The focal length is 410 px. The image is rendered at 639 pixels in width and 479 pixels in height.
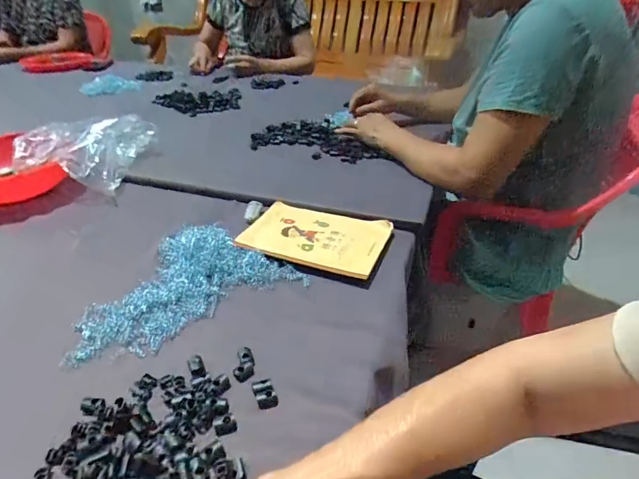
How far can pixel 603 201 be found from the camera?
2.291 ft

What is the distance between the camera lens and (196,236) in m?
0.603

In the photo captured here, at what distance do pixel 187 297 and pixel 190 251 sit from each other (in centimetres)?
7.9

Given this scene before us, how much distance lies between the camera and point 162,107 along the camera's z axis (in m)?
1.253

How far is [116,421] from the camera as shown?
38.3 cm

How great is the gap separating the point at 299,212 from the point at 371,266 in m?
0.187

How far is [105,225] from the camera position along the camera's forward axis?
2.635 feet

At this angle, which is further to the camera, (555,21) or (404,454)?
(555,21)

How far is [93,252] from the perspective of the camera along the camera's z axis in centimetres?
78.3

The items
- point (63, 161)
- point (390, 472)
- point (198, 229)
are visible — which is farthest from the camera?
point (63, 161)

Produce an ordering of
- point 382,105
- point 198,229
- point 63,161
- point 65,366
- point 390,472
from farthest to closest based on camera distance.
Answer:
1. point 382,105
2. point 63,161
3. point 198,229
4. point 65,366
5. point 390,472

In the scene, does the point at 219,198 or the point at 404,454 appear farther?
the point at 219,198

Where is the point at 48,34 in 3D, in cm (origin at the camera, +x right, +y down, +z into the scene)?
(-139.5, -105.6, 211.3)

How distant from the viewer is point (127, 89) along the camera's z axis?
1.327 m

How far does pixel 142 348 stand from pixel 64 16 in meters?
2.241

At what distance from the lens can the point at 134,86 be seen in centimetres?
132.4

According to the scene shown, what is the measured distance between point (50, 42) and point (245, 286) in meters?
2.304

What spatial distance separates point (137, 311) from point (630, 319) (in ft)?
1.603

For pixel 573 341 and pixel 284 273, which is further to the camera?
pixel 284 273

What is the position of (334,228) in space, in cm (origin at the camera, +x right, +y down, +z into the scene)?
(2.3, -1.8, 65.6)

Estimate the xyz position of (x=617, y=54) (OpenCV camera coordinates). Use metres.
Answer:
(0.501, -0.311, 0.690)

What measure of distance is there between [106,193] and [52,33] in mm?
1888

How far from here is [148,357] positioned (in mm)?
460
